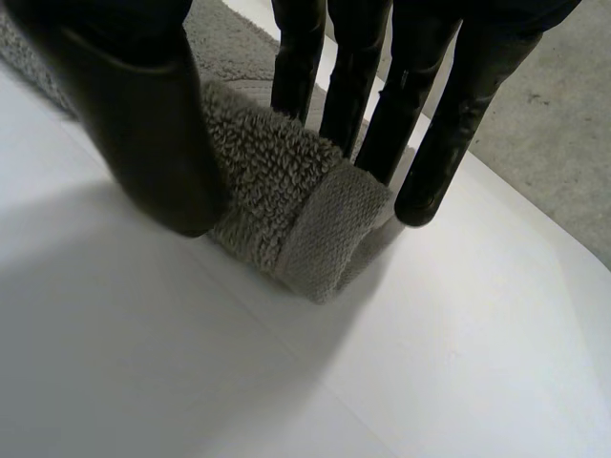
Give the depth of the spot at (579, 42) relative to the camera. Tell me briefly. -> 47.1 centimeters.
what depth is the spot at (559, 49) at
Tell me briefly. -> Around 48.1 centimeters.
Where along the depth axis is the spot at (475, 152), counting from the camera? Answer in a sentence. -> I'd say 56.1 centimeters.
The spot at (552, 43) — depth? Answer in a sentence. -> I'd estimate 48.2 centimeters.
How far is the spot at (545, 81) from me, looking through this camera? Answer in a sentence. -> It's roughly 49.8 centimeters from the lens.
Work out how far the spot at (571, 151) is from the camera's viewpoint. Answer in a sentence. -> The camera is 51.0 centimeters from the spot at (571, 151).
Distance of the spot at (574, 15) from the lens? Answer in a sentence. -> I'd say 46.5 centimeters.
